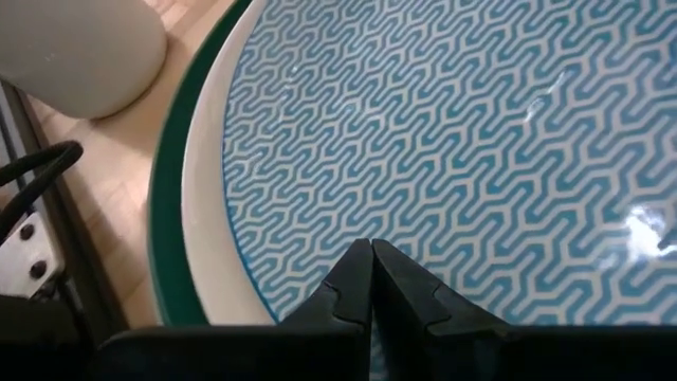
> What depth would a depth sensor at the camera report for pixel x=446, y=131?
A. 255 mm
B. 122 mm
B
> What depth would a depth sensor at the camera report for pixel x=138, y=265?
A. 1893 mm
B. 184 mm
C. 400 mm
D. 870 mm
B
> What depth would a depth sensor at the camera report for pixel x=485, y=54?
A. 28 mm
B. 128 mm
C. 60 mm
B
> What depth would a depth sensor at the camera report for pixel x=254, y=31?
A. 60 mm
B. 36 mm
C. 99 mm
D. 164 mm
D
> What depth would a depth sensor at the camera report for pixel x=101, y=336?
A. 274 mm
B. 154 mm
B
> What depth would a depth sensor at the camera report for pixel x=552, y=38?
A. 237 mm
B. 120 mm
B
